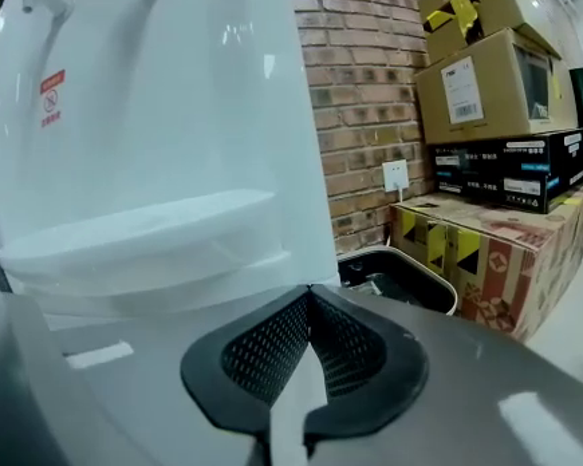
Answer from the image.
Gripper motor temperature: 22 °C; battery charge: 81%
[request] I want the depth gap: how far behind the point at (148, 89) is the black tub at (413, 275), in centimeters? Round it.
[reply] In this image, the black tub at (413, 275) is behind the point at (148, 89) by roughly 29 cm.
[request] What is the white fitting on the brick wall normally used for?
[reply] It's a power socket, used for plugging in electrical devices.
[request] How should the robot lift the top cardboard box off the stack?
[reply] Support it from both sides and keep it level so that it doesn't tip or knock the boxes under it.
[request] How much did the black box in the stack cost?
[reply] Can't tell from the photo.
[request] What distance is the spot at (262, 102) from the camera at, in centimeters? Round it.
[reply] From the lens, the spot at (262, 102) is about 10 cm away.
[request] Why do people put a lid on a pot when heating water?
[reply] The lid traps heat and steam, so the water boils sooner and uses less energy.
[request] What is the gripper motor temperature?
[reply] 22 °C
